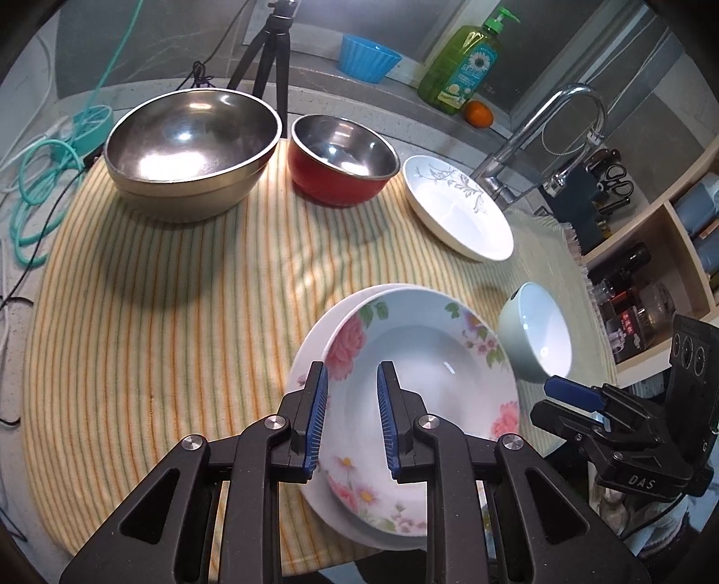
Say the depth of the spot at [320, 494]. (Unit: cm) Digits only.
12.2

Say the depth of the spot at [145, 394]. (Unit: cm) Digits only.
13.0

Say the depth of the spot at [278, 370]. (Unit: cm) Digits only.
17.4

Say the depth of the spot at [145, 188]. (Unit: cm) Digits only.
12.1

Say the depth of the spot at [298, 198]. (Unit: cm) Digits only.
24.5

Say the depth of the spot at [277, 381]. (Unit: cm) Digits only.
17.0

